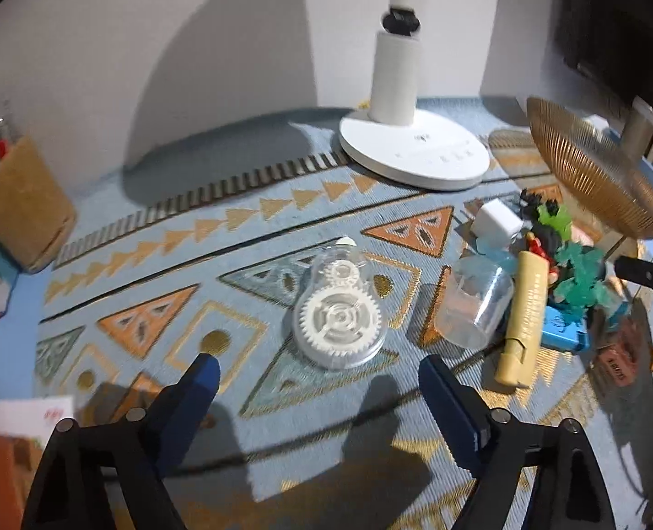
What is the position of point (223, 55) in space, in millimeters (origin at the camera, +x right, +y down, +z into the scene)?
(-101, -215, 212)

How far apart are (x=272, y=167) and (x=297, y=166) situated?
0.023 m

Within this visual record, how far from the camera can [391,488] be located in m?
0.096

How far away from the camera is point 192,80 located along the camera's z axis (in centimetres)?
22.0

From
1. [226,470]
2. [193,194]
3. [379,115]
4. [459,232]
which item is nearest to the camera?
[226,470]

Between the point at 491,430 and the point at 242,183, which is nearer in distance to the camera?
the point at 491,430

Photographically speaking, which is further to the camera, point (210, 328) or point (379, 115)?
point (379, 115)

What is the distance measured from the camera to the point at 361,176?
233mm

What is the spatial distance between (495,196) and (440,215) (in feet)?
0.246

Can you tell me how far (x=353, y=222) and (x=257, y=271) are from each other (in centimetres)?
7.6

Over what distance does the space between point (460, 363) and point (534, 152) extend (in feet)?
1.146

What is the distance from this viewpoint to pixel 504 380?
0.378 feet

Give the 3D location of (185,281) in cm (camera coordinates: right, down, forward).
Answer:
(-9.2, 1.0, 16.8)

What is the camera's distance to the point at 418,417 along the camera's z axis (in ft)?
0.385

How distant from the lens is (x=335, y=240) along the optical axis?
0.187m

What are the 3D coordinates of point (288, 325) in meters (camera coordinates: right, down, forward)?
(-0.021, 0.033, 0.151)

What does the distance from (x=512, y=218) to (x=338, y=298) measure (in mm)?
138

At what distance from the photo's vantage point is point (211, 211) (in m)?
0.209

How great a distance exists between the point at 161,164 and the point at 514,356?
1.138 ft

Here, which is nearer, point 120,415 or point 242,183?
point 120,415

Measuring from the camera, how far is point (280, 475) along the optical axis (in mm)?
101

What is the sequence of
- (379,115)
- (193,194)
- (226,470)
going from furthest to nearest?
(379,115), (193,194), (226,470)

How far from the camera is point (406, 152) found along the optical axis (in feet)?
0.753
